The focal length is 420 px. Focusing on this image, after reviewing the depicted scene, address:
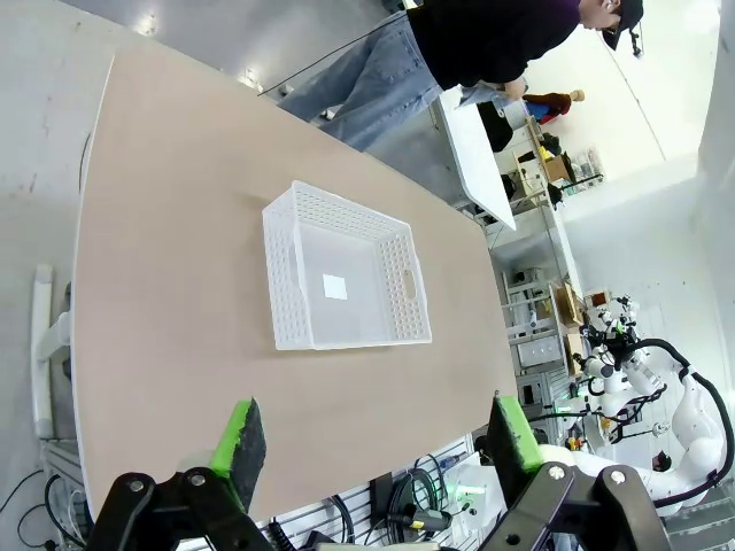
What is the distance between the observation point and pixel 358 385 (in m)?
0.610

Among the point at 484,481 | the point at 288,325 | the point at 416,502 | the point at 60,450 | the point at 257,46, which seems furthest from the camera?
the point at 257,46

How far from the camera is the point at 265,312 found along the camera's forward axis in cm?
50.8

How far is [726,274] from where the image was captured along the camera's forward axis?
2786 millimetres

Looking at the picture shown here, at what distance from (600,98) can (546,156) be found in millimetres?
905

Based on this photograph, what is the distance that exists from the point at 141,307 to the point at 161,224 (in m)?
0.098

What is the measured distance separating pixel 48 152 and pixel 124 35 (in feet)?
2.220

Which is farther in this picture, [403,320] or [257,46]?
[257,46]

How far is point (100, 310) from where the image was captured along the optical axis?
340 millimetres

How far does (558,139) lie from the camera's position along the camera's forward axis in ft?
12.294

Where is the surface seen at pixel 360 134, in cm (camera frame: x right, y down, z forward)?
(-2.4, -47.9, 130.2)

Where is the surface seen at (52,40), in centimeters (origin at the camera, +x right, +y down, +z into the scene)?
(-116.3, -88.9, 101.7)

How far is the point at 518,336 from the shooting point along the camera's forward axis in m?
3.401

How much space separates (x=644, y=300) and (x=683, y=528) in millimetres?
2341

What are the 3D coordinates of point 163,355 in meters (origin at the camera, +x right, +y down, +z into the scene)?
(-0.206, 0.075, 0.383)

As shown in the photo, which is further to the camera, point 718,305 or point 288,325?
point 718,305

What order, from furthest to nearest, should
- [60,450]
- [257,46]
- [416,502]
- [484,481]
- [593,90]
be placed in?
[593,90] → [257,46] → [484,481] → [416,502] → [60,450]

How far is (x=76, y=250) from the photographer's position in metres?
0.332

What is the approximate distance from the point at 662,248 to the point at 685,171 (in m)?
0.950

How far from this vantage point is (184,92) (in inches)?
18.92

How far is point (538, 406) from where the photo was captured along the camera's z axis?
237.8 centimetres

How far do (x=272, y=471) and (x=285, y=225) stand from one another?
297 millimetres

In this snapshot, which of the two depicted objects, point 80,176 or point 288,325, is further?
point 80,176
